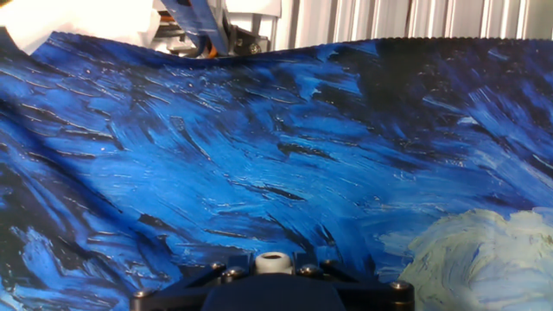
what is distance between the point at (x=194, y=225) and the point at (x=481, y=278)
Report lengths in m. A rough figure will do. -> Approximately 0.31m.
Estimate the distance that separates the point at (x=153, y=216) and the point at (x=42, y=85). Report lengths in m. A rough figure will do. -> Just about 0.17m.
I want to know how far the point at (x=482, y=206) is from the point at (x=157, y=92). Report lengths in m. A rough figure will do. -> roughly 0.37m
So how far away from us is the point at (x=481, y=278) in this picture? Report lengths in m. A rough figure will do. -> Depth: 0.42m.
I want to know how far the point at (x=482, y=206) is from the camera. Report lengths in m. A rough figure will do. -> Looks like 0.42m.
is the point at (x=157, y=92) further away than 0.84m from cam
Reply YES or NO. -> NO
the depth at the point at (x=153, y=216)? Report lengths in m. A rough figure will do. -> 0.41m, roughly.
